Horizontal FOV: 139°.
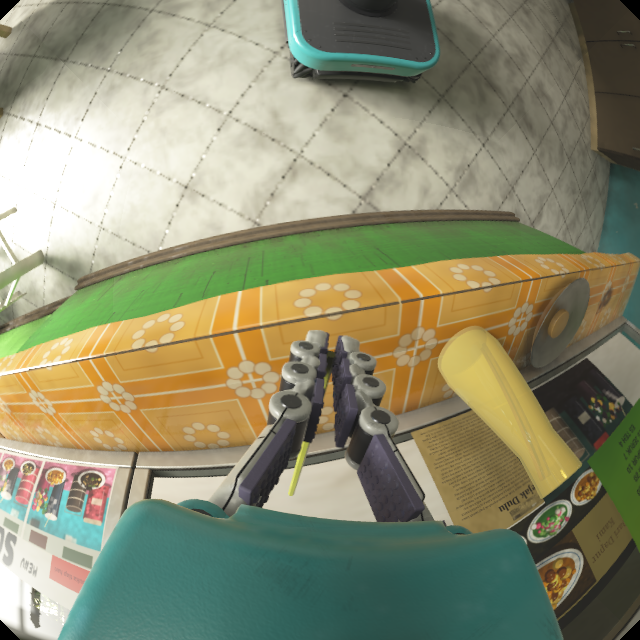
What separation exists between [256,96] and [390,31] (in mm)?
500

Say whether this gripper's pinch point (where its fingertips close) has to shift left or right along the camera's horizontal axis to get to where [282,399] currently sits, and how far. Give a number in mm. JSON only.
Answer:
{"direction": "left", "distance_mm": 19}

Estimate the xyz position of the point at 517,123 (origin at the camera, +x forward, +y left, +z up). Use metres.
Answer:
(0.792, -0.990, 0.985)

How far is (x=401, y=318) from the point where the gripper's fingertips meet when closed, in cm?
16.0

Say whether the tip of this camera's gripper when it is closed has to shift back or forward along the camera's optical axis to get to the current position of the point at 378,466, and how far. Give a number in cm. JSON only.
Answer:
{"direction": "back", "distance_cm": 7.2}

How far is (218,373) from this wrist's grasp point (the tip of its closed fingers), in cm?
17.9

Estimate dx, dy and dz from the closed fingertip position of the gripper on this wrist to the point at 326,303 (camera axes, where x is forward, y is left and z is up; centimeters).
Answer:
(12.8, -0.1, 4.2)

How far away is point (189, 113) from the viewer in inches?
25.41

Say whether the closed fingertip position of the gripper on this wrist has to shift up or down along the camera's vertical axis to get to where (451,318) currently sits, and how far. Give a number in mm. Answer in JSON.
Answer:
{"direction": "up", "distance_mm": 26}

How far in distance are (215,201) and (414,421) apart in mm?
923

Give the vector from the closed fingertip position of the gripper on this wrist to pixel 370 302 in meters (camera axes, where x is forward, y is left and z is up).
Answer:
(0.123, -0.047, 0.042)

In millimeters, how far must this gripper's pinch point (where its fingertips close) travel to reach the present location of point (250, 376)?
167

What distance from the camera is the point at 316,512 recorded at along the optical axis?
26.5cm

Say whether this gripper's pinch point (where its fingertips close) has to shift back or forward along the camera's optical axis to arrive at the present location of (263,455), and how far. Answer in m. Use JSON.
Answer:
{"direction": "back", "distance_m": 0.083}

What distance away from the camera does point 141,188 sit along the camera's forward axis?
0.746 meters

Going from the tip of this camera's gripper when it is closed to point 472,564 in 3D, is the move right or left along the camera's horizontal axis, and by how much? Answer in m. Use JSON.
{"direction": "right", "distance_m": 0.021}

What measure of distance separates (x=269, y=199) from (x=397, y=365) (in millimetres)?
802

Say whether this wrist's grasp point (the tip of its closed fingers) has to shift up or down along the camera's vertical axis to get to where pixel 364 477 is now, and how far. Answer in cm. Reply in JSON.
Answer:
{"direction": "down", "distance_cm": 3.2}

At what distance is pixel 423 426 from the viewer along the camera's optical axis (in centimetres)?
35.4

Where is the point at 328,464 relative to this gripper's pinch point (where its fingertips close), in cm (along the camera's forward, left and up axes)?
(17.5, -0.6, -17.2)
